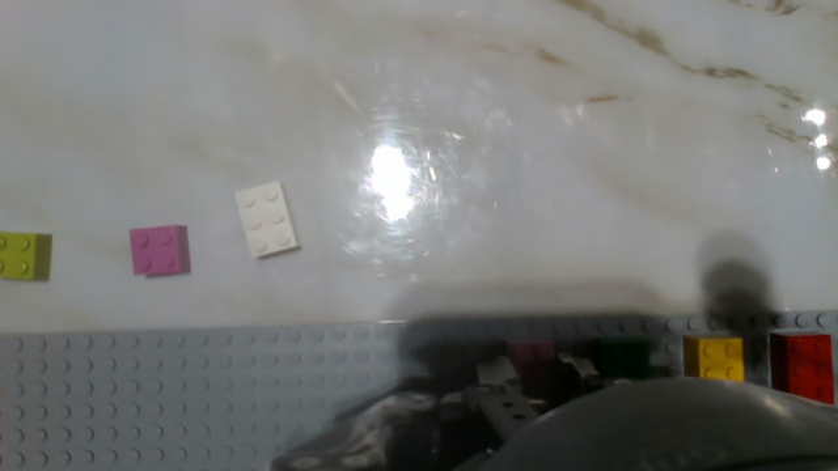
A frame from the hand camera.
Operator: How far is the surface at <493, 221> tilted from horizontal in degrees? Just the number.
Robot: 0
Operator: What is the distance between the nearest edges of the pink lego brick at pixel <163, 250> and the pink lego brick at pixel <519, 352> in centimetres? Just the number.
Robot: 11.5
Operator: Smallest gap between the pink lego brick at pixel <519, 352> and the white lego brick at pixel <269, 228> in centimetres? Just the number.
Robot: 8.2
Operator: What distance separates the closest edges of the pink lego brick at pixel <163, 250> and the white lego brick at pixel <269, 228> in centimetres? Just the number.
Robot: 2.0
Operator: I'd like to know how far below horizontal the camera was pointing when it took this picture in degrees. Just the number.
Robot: 87
